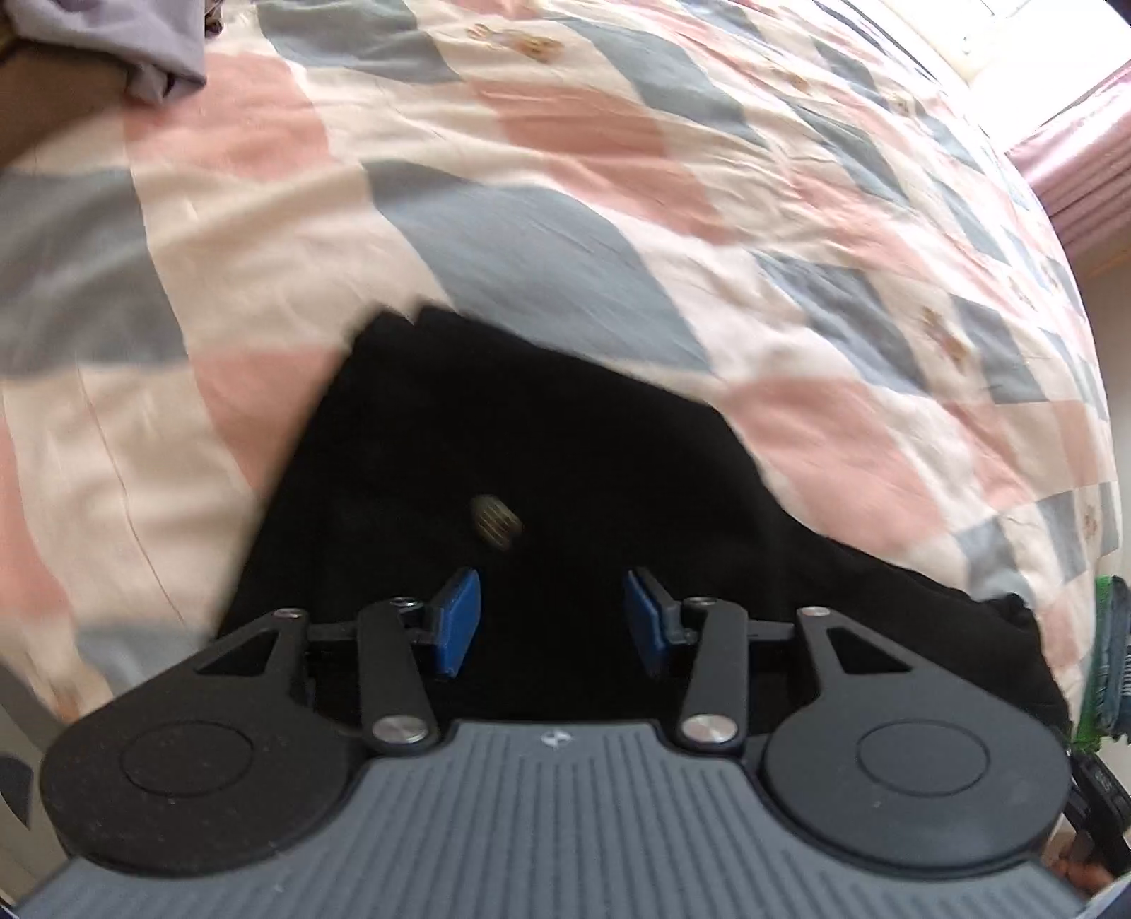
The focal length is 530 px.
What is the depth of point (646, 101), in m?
0.32
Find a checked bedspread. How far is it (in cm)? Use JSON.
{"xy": [636, 142], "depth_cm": 30.9}
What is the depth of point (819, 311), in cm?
31.9
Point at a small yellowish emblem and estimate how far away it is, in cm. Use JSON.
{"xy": [496, 522], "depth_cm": 19.8}
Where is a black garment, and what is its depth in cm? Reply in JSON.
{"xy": [510, 439], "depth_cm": 20.4}
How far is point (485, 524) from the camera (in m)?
0.20
